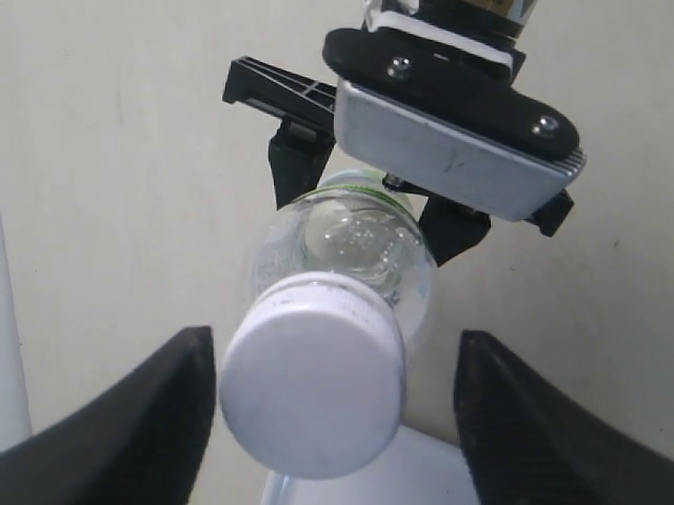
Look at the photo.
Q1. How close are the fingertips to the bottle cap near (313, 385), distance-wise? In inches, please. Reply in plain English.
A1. From the end effector fingertips to the bottle cap near (313, 385) it is 0.7 inches.

